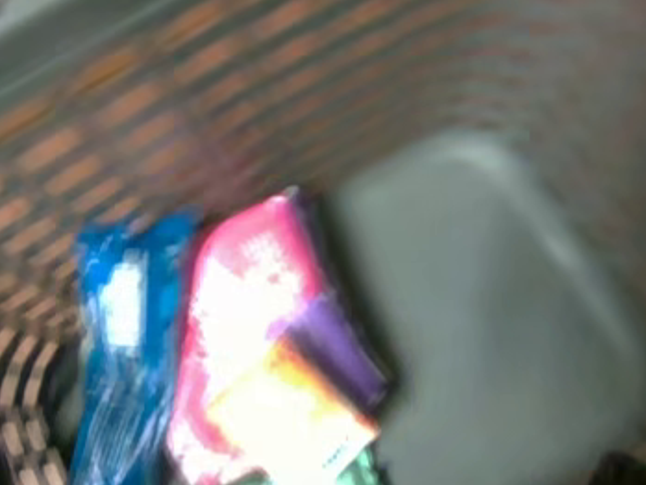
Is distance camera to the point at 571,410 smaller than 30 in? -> yep
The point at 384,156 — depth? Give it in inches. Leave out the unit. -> 15.9
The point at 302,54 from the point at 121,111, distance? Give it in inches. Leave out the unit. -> 3.3
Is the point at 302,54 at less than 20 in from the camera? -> yep
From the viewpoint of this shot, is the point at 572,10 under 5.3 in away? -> nope
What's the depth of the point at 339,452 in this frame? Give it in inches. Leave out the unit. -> 12.0
